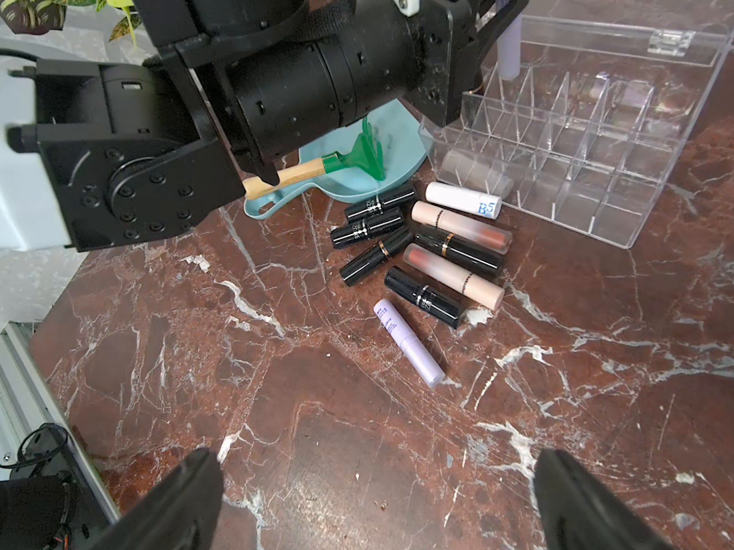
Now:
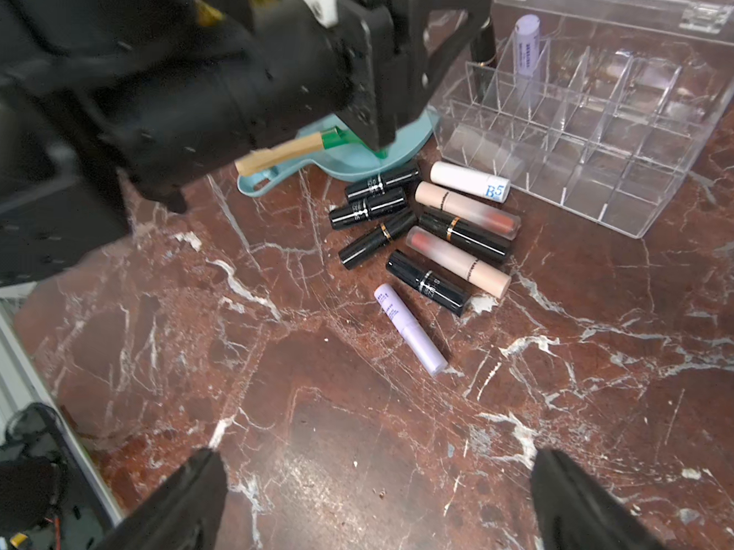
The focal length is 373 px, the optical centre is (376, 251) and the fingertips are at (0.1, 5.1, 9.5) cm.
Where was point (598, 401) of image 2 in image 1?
[591, 408]
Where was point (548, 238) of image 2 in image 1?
[538, 252]
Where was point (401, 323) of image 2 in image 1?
[400, 337]
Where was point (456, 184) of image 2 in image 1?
[450, 203]
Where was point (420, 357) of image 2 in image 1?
[418, 369]
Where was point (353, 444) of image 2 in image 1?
[355, 457]
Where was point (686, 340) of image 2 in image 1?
[674, 346]
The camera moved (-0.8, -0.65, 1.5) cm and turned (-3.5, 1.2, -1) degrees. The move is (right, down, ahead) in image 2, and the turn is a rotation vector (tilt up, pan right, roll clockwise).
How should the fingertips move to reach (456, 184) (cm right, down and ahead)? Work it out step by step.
In image 1: (450, 203)
Lens distortion: small
Without the rotation = (450, 203) rotated by (3.5, -1.2, 1) degrees = (444, 181)
Shift in x = 444 - 456 = -12 px
Pixels from centre = 444 - 376 = 68 px
Depth = (focal length × move right - pixels from centre × move ahead) / shift = (373 × (-0.8) - 68 × 1.5) / (-12) = (-298.4 - 102) / (-12) = -400.4 / (-12) = 33.4 cm
Right of the camera ≈ 7.2 cm
Down from the camera ≈ -5.6 cm
From the fingertips = (right, down, depth) - fingertips = (7.2, -5.6, 33.4) - (0.1, 5.1, 9.5) = (7.1, -10.7, 23.9) cm
If I closed now, would that point be between the fingertips? no
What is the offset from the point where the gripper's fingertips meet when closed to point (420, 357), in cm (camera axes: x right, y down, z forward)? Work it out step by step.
In image 1: (418, 369)
Lens distortion: small
Without the rotation = (418, 369) rotated by (3.5, -1.2, 1) degrees = (408, 345)
Shift in x = 408 - 420 = -12 px
Pixels from centre = 408 - 376 = 32 px
Depth = (focal length × move right - pixels from centre × move ahead) / shift = (373 × (-0.8) - 32 × 1.5) / (-12) = (-298.4 - 48) / (-12) = -346.4 / (-12) = 28.9 cm
Right of the camera ≈ 3.4 cm
Down from the camera ≈ 7.6 cm
From the fingertips = (right, down, depth) - fingertips = (3.4, 7.6, 28.9) - (0.1, 5.1, 9.5) = (3.3, 2.5, 19.4) cm
If I closed now, would that point be between the fingertips? no
